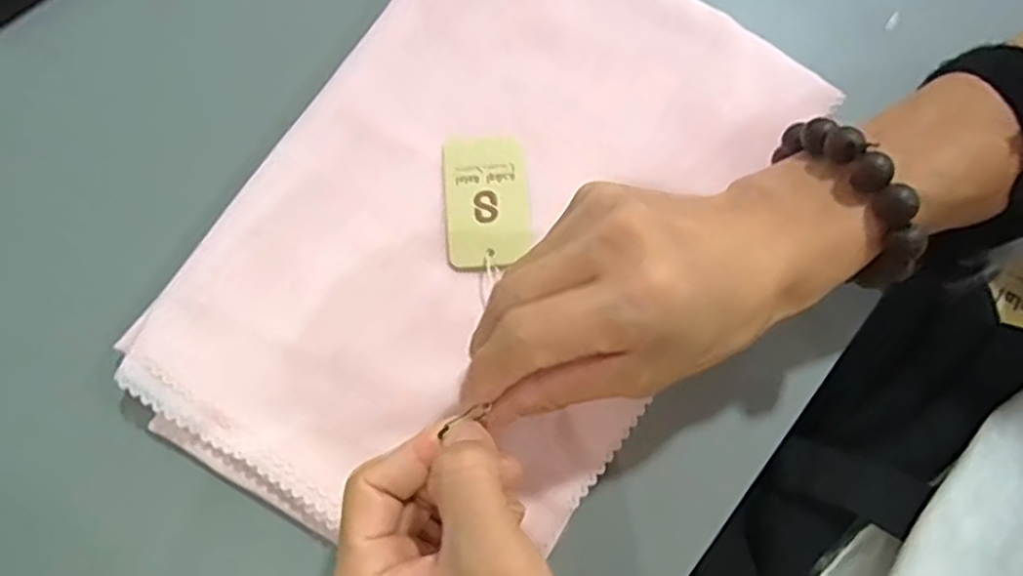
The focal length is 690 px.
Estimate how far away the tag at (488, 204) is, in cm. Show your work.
Edge pixels: (484, 137), (492, 266)
Actual size: about 6.3 cm
Size in the image = sqrt((492 - 484)^2 + (266 - 137)^2) = 129 px
Distance from the camera = focal length * actual size / size in the image = 690 * 6.3 / 129 = 33.7 cm
